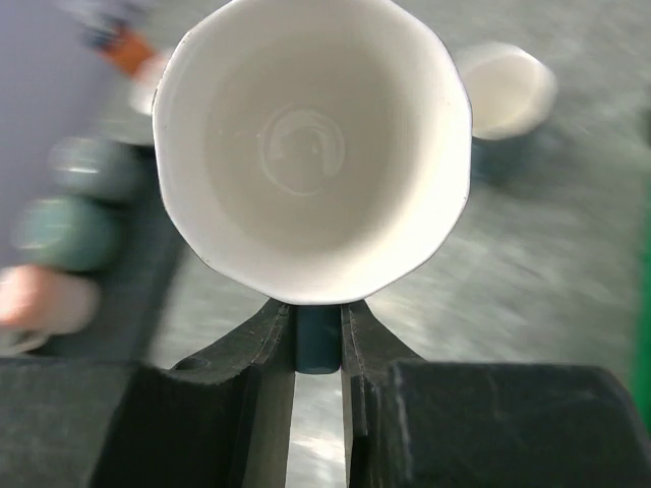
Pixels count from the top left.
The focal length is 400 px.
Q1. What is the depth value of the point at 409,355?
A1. The camera is 8.2 centimetres from the point at 409,355.

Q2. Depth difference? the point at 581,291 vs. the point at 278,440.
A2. 26.2 centimetres farther.

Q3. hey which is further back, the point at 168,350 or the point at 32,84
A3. The point at 32,84 is the more distant one.

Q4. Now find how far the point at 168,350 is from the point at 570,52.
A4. It comes to 56.8 centimetres.

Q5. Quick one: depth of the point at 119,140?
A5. Maybe 65.0 centimetres.

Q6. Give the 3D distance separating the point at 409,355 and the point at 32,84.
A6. Around 82.9 centimetres.

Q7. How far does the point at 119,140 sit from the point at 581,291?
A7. The distance is about 67.6 centimetres.

